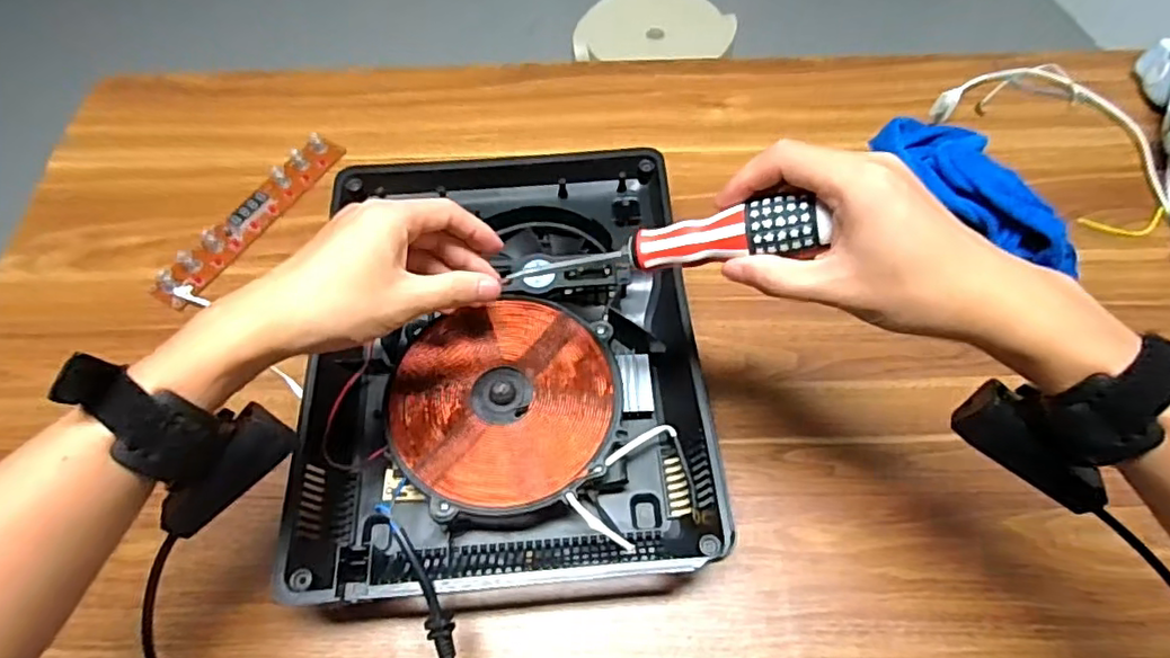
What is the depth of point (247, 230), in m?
0.59
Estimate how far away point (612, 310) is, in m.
0.47
